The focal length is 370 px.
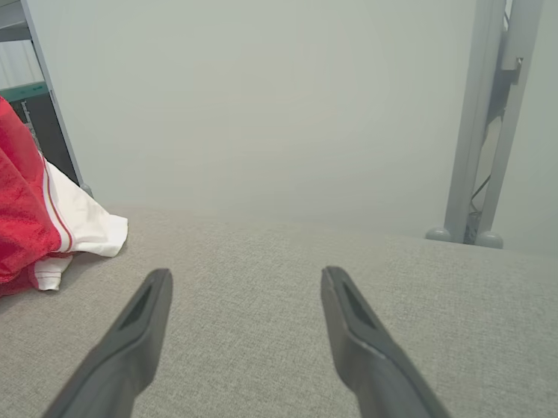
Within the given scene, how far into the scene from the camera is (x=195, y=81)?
0.748 meters

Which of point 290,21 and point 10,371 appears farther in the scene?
point 290,21

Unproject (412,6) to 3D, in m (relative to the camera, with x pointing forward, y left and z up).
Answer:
(0.555, -0.182, 0.278)

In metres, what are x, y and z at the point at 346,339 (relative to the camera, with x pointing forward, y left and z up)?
(0.081, -0.015, -0.029)

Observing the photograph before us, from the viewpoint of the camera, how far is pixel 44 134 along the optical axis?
1.584 meters

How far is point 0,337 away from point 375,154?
576 mm

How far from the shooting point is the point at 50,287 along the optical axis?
0.959ft

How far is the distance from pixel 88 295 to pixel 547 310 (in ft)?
1.107

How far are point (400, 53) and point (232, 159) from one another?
359 millimetres

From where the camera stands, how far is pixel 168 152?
2.796 ft

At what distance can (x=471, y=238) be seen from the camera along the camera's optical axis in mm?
641

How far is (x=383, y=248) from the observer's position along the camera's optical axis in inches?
13.63

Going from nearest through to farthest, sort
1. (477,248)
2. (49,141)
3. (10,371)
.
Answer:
(10,371)
(477,248)
(49,141)

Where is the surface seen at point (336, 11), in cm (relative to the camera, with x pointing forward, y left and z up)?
(59.7, -8.4, 29.6)

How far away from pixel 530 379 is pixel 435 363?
0.150 feet

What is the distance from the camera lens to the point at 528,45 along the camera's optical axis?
52.1 cm

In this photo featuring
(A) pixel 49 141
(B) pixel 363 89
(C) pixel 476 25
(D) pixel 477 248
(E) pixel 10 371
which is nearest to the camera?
(E) pixel 10 371

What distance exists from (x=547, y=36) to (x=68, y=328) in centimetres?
63.3

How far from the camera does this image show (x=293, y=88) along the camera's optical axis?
0.668 meters

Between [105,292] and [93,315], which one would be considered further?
[105,292]

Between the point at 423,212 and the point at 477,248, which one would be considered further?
the point at 423,212

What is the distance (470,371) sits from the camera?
202 millimetres

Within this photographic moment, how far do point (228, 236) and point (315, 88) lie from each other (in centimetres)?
37.1
